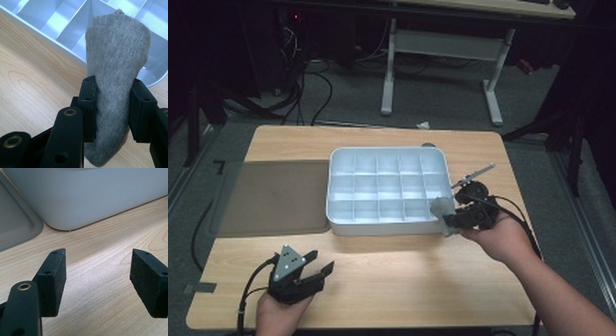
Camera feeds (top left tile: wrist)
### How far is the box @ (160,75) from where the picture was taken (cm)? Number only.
14.8

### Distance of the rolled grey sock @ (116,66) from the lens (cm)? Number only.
8.3

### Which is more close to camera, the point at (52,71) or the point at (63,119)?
point at (63,119)

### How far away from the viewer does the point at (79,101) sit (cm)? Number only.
7.4

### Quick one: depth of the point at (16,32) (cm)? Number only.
25.7

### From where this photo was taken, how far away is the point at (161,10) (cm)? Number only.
22.6

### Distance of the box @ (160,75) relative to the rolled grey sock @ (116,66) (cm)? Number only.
8.9

